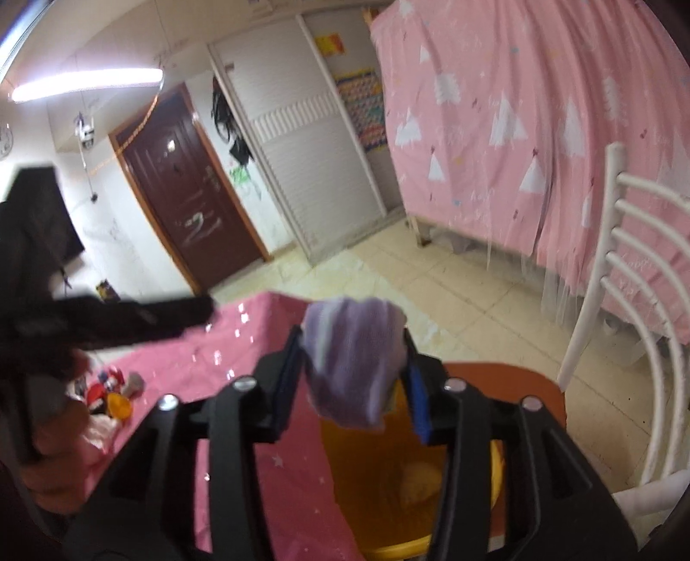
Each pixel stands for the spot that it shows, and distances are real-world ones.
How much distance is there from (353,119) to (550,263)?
1.78m

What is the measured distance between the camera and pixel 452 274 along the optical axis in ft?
4.72

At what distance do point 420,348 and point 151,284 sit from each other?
2.51 metres

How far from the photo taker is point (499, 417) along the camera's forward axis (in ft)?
0.21

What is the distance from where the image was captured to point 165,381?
0.28m

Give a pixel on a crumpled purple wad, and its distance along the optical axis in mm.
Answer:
(358, 367), 95 mm

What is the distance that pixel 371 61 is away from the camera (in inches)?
68.71

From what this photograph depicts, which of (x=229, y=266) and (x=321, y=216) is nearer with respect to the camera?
(x=321, y=216)

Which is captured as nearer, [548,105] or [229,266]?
[548,105]

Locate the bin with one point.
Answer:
(388, 548)

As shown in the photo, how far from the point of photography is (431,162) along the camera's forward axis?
1259mm

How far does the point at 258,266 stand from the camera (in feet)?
8.79

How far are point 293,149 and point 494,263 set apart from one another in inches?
60.86

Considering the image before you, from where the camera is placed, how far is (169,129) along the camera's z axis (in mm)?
1844

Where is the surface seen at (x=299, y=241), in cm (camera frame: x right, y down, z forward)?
(-39.2, -24.5, 207.2)

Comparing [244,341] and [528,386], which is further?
[528,386]

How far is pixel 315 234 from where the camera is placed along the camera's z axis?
210.4cm

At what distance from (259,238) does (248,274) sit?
39.1cm

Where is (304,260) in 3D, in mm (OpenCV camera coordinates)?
(-406, -104, 2364)
